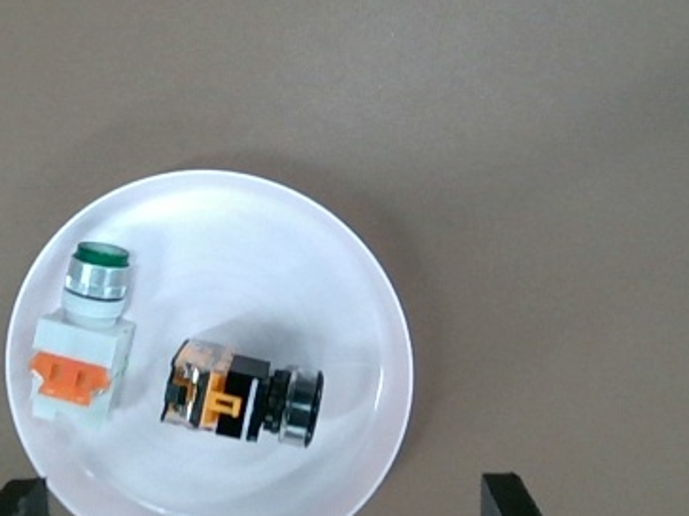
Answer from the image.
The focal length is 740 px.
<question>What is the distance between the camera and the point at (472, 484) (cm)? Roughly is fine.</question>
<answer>36 cm</answer>
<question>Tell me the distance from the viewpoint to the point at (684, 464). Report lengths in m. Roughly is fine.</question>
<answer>0.36 m</answer>
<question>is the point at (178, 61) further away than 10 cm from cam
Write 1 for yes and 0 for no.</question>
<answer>1</answer>
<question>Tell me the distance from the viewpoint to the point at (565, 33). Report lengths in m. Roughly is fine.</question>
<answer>0.33 m</answer>
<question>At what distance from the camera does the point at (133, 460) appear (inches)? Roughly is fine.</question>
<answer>14 in</answer>
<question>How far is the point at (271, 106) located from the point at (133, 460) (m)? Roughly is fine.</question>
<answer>0.18 m</answer>
